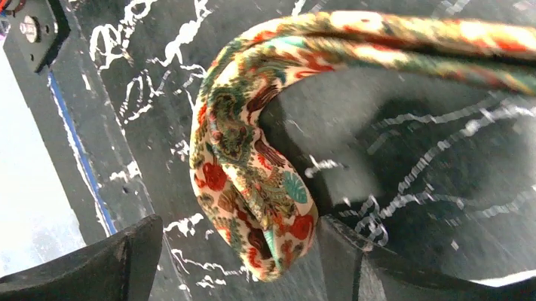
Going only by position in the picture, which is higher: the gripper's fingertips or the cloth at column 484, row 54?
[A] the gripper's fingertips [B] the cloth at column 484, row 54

[B]

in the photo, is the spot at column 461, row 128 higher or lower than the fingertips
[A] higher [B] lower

[A]

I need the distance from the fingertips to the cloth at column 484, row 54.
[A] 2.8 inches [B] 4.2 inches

[B]

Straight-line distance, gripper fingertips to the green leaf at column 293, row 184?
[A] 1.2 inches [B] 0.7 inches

[A]

